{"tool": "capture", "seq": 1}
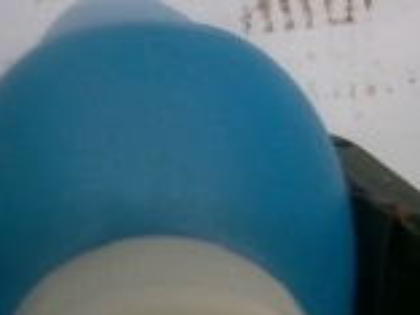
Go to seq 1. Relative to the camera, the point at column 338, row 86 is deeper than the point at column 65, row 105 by 28.6 centimeters.
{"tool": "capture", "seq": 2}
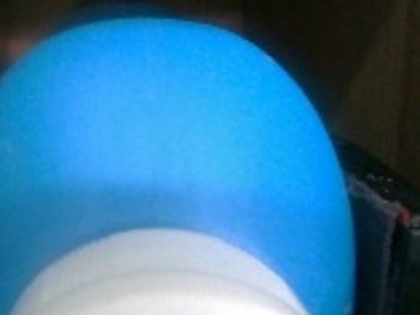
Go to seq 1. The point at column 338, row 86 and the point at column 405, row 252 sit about 28.7 centimeters from each other.
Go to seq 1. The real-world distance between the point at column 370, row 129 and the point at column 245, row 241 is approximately 31.0 centimeters.
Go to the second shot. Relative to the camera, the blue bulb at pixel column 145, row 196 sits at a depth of 7.1 centimeters.
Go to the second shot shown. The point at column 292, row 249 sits 7.8 centimeters from the camera.
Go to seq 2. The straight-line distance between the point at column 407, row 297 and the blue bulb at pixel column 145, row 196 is 3.4 centimeters.
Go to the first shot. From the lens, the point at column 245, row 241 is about 7.4 centimeters away.
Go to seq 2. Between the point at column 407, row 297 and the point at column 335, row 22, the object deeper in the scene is the point at column 335, row 22.
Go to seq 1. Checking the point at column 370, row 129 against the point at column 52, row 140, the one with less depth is the point at column 52, row 140.
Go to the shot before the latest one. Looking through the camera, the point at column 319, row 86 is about 35.8 centimeters away.
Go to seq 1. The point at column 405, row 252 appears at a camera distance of 8.2 centimeters.
